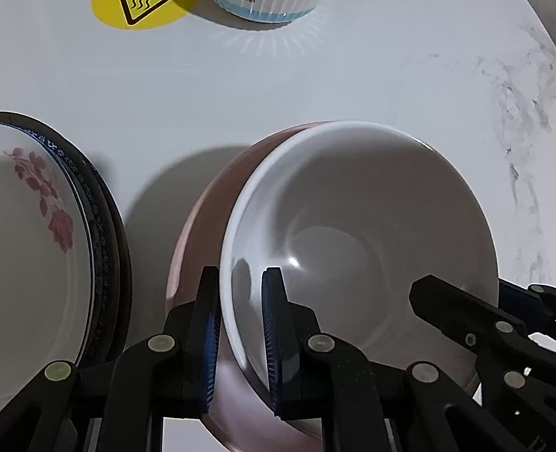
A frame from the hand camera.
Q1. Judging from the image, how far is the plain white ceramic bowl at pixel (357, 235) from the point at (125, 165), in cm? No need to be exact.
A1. 14cm

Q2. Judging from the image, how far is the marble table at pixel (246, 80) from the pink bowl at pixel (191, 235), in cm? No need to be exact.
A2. 16cm

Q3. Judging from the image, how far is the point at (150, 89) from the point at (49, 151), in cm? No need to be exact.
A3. 9cm

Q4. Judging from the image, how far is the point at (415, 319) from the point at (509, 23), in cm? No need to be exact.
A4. 53cm

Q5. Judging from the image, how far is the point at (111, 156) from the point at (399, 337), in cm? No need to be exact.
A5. 20cm

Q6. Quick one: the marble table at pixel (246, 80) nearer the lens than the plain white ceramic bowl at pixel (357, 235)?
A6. No

